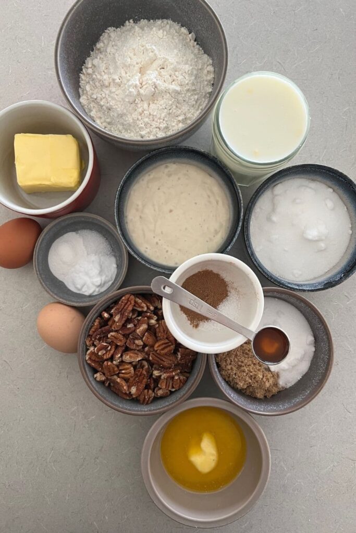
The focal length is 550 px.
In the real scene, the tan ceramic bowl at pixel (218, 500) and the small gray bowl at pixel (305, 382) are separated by 12.5 cm, point to point.
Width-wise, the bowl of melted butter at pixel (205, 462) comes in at 10.9 cm.
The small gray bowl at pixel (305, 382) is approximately 10.0 cm in width.
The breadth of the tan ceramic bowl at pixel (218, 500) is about 10.7 cm.
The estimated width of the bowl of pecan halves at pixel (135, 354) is 10.6 cm.
